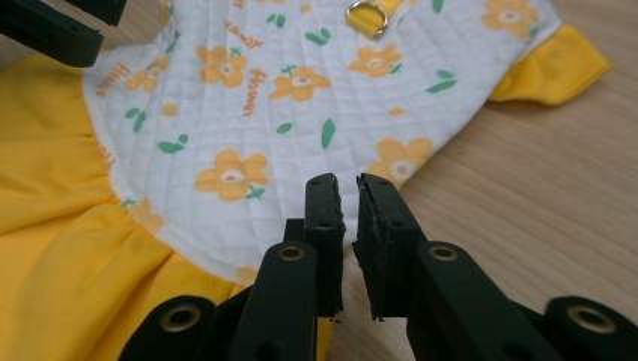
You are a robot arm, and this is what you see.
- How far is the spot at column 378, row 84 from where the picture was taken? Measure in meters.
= 0.168
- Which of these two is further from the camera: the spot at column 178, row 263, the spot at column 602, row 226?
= spot at column 602, row 226
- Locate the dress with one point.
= column 249, row 113
